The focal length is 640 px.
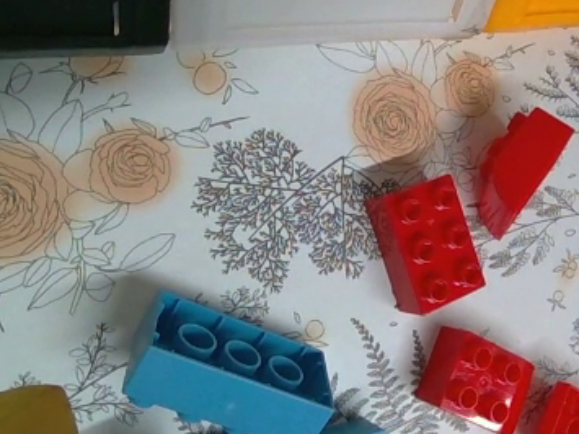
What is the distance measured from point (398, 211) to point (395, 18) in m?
0.072

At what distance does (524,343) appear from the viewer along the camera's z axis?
277mm

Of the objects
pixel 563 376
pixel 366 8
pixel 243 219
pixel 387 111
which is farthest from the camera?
pixel 563 376

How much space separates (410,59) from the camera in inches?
10.44

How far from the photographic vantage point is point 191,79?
23.6 cm

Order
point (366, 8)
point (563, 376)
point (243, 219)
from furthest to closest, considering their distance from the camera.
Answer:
point (563, 376) > point (243, 219) > point (366, 8)

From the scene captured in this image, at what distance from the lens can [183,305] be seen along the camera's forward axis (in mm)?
223

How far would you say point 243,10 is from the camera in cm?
20.3

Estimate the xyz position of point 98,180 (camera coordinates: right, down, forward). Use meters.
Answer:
(-0.064, -0.013, 0.225)

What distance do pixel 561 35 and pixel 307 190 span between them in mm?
155

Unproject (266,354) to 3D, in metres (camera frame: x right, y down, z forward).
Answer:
(-0.007, 0.049, 0.231)

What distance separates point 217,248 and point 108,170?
0.152ft

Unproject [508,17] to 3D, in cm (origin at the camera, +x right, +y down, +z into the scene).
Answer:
(8.6, -7.9, 23.8)

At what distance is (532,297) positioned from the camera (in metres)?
0.279

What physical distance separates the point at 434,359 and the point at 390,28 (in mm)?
133

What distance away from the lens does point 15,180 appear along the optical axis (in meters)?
0.218

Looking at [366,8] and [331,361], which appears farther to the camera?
[331,361]

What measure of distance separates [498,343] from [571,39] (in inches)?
6.00

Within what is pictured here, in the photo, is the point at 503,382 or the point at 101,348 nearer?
the point at 101,348

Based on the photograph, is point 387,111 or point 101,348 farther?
point 387,111

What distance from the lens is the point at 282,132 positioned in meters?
0.246

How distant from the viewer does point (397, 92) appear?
262mm

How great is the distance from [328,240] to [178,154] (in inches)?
2.57
